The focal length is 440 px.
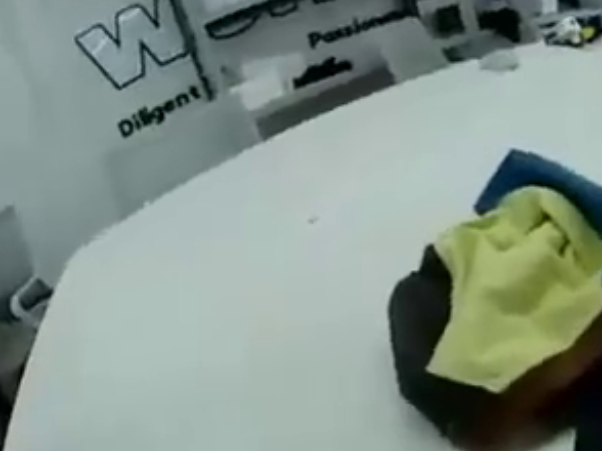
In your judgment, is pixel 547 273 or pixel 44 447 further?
pixel 44 447

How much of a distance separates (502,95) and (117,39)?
2361 millimetres

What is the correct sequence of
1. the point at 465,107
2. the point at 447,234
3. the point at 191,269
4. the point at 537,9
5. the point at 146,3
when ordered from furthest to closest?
1. the point at 537,9
2. the point at 146,3
3. the point at 465,107
4. the point at 191,269
5. the point at 447,234

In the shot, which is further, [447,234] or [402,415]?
[447,234]

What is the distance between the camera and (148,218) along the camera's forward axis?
3.021ft

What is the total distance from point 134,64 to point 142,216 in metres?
1.85

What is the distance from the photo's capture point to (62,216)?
2387 millimetres

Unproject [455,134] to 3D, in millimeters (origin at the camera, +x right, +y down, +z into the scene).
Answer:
(227, -144, 623)

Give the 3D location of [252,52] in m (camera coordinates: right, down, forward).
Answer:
(-0.339, -1.099, 2.608)

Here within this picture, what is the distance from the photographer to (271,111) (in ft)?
6.86

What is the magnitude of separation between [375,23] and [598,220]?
2.97 meters

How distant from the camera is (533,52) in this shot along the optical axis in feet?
3.54

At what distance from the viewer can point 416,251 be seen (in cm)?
38.1

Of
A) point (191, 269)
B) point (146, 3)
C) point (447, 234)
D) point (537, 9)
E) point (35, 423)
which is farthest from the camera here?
point (537, 9)

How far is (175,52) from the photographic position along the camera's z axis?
2463mm

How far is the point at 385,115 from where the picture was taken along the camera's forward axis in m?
0.87

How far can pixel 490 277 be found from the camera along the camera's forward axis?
0.23m

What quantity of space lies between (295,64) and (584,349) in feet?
8.07

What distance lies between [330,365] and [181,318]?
219mm

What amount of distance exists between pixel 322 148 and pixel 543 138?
405 millimetres

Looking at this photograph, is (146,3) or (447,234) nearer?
(447,234)

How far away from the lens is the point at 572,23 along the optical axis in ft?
3.45

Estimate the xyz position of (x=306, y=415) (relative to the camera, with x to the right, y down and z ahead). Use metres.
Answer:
(0.000, 0.123, 0.266)
